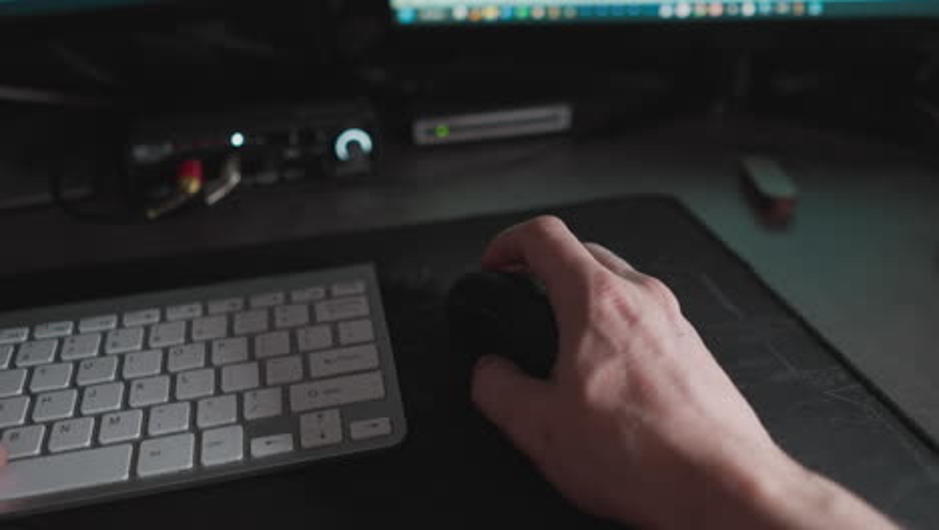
How far is the keyboard key @ (338, 392) from me, looking through this camera?
[a] 23.5 in
[b] 11.6 in
=> [a] 23.5 in
need distance the black computer mouse @ (504, 320) to the keyboard key @ (338, 392)
[a] 5.5 in
[b] 3.7 in
=> [b] 3.7 in
Estimate depth: point (344, 284).
[a] 26.5 in
[b] 13.4 in
=> [a] 26.5 in
From the camera, how far is the black computer mouse @ (504, 320)?
[a] 15.1 in
[b] 23.0 in
[c] 35.0 in
=> [b] 23.0 in
quick q: point (823, 360) under 10 in from the cam?
[a] Yes
[b] No
=> [b] No
Using depth, how far is point (436, 406) from point (823, 360)?
[a] 8.3 in
[b] 18.0 in
[c] 39.0 in
=> [a] 8.3 in
how far between point (41, 362) and point (344, 284)
[a] 26.0 in
[b] 13.2 in
[c] 3.4 in
[d] 6.7 in
=> [d] 6.7 in
